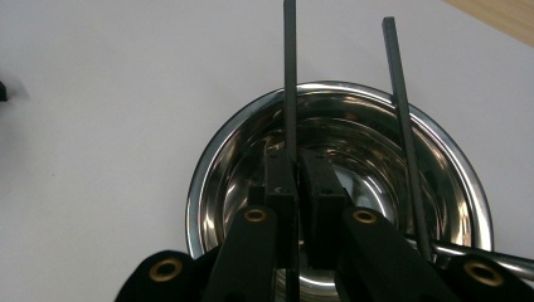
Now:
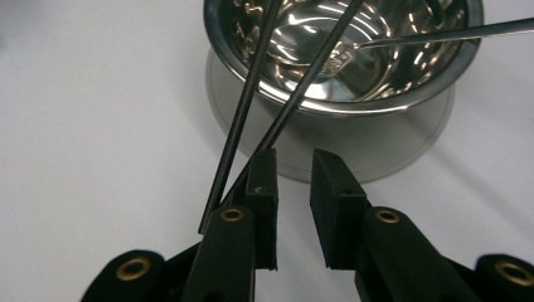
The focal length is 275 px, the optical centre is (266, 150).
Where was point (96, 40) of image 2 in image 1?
[82, 198]
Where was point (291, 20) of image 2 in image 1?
hidden
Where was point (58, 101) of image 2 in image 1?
[43, 279]
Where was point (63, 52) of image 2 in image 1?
[49, 214]
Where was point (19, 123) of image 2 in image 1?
out of view
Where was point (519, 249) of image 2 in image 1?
out of view
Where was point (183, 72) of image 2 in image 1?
[172, 238]
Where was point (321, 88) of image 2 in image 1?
hidden
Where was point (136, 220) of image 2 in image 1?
out of view
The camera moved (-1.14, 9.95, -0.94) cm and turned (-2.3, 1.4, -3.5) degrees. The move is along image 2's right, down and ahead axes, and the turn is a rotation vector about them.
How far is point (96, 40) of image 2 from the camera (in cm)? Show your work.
Match in image 1: (82, 198)
Lens distortion: small
Corrected for the turn = (82, 198) rotated by (2.3, -1.4, 3.5) degrees = (71, 176)
Parallax in y = 176 - 40 = 136 px
Pixels from centre = 176 - 150 = 26 px
Depth = (focal length * move down - pixels from centre * move ahead) / parallax = (275 * 9.95 - 26 * (-0.94)) / 136 = (2736.25 - (-24.44)) / 136 = 2760.69 / 136 = 20.3 cm
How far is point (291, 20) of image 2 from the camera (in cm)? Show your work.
Match in image 1: hidden, so can't triangulate
Estimated depth ≈ 17.9 cm
